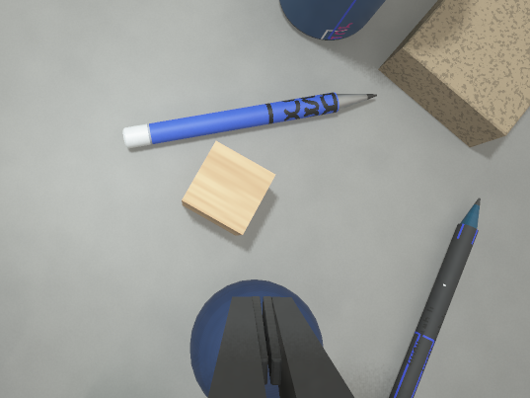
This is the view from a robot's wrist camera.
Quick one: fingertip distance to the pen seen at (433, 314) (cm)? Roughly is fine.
14 centimeters.
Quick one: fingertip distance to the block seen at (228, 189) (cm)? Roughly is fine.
9 centimeters.
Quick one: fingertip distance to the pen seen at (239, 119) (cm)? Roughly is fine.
13 centimeters.
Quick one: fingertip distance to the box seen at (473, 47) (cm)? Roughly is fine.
18 centimeters.
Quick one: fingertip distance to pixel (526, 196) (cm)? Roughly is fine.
20 centimeters.
